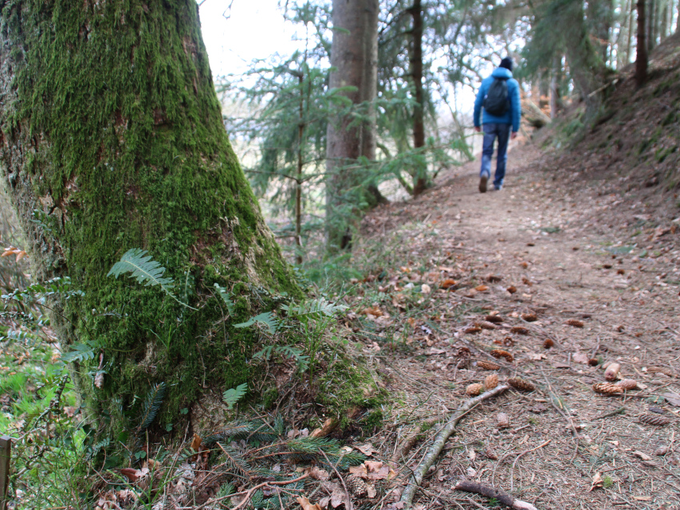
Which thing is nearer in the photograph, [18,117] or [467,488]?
[467,488]

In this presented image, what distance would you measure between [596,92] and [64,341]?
33.8 feet

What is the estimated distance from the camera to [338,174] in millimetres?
5465

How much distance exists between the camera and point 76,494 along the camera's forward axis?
5.07 feet

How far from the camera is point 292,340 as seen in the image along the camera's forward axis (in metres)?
1.93

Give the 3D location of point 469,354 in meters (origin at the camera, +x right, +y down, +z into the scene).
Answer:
(0.80, 0.62, 2.53)

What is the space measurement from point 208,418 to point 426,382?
1.15m

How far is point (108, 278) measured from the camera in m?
1.82

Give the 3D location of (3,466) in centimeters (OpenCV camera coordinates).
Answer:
(-121, 76, 146)

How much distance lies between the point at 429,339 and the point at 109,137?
2184 millimetres

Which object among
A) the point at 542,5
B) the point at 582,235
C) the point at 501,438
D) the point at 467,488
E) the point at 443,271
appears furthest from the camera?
the point at 542,5

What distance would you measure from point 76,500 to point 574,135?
35.5 ft

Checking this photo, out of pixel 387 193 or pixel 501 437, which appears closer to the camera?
pixel 501 437

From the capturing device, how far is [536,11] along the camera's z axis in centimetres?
836

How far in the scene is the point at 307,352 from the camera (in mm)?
1879

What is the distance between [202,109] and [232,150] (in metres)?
0.28

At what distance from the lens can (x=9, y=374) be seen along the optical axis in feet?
10.5

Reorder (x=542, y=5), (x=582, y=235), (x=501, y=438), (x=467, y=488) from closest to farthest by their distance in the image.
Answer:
(x=467, y=488) < (x=501, y=438) < (x=582, y=235) < (x=542, y=5)

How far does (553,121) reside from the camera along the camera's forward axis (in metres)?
14.0

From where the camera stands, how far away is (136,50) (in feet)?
6.18

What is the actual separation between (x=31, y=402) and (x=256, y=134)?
3.69 m

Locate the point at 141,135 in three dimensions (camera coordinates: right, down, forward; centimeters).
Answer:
(-92, -55, 187)

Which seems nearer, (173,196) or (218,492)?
(218,492)
